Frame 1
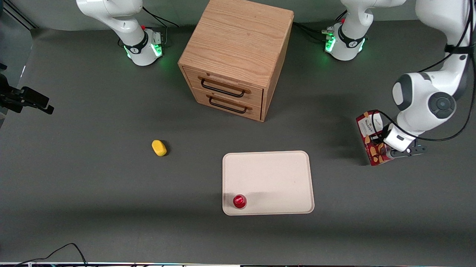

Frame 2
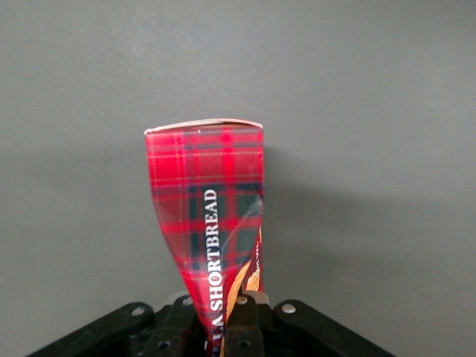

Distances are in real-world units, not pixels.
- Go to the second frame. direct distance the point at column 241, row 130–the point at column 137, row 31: 20 centimetres
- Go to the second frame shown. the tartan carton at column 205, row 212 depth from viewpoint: 10 centimetres
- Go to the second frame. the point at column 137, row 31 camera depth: 24 centimetres
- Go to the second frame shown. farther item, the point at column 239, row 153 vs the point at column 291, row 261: the point at column 291, row 261
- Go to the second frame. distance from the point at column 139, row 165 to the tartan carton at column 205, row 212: 18 centimetres
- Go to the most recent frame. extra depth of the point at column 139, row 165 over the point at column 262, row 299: 13 centimetres
